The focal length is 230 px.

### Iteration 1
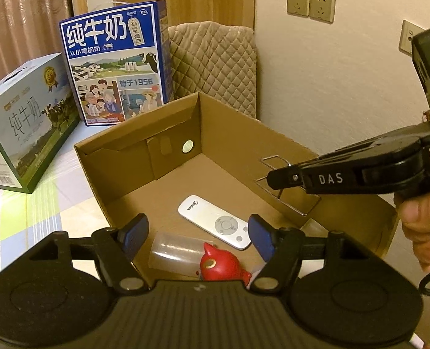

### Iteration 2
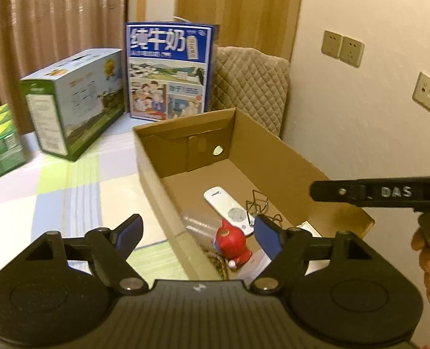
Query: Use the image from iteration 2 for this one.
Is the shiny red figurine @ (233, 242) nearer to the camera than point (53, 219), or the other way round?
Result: the shiny red figurine @ (233, 242)
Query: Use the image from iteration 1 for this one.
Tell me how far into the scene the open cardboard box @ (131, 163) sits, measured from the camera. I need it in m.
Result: ~0.33 m
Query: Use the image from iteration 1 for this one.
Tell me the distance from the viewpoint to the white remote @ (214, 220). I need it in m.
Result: ~0.32 m
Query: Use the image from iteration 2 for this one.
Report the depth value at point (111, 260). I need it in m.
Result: ~0.07 m
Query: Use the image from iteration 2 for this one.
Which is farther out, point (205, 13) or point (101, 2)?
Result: point (101, 2)
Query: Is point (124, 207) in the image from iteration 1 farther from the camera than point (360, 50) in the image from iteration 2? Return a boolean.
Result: false
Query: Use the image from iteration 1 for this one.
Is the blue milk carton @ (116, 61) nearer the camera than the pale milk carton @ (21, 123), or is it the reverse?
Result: the pale milk carton
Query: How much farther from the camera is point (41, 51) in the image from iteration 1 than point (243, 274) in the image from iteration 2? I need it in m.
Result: 0.53 m
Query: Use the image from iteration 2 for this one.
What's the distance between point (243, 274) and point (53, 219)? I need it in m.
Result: ~0.34 m
